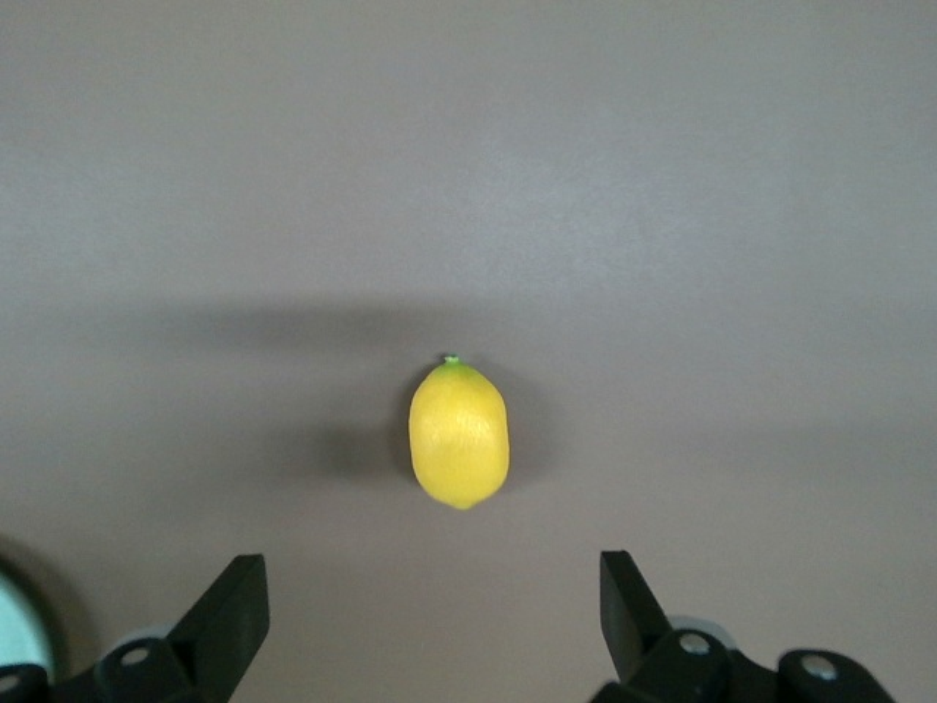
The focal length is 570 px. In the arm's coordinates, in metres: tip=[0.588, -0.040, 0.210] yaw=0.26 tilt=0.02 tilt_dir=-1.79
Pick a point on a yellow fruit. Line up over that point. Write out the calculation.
Yellow fruit: at (460, 450)
Going straight down, the gripper lands at: (452, 424)
Error right in the image ≈ 0.004 m
Error up in the image ≈ -0.015 m
Image right, in the arm's axes = (cos(yaw), sin(yaw)) = (cos(0.26), sin(0.26)) = (0.966, 0.257)
Image up, in the arm's axes = (-sin(yaw), cos(yaw)) = (-0.257, 0.966)
Move = error right × image right + error up × image up = 0.004 × (0.966, 0.257) + (-0.015) × (-0.257, 0.966) = (0.008, -0.013) m
New position = tip + move = (0.588, -0.040) + (0.008, -0.013) = (0.596, -0.053) m
Distance to move = √(0.008² + (-0.013)²) = 0.015 m
Lined up before moving (within 0.02 m)? 0.015 < 0.02, so yes
